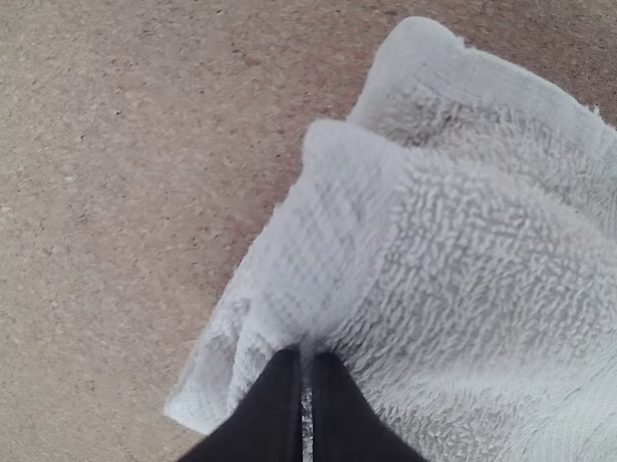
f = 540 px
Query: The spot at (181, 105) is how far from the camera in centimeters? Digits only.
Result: 11.6
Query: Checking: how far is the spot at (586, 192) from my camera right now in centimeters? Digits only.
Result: 11.8
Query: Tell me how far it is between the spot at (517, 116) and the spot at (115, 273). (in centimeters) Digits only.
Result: 10.5
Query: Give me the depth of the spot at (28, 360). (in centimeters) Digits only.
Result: 12.9
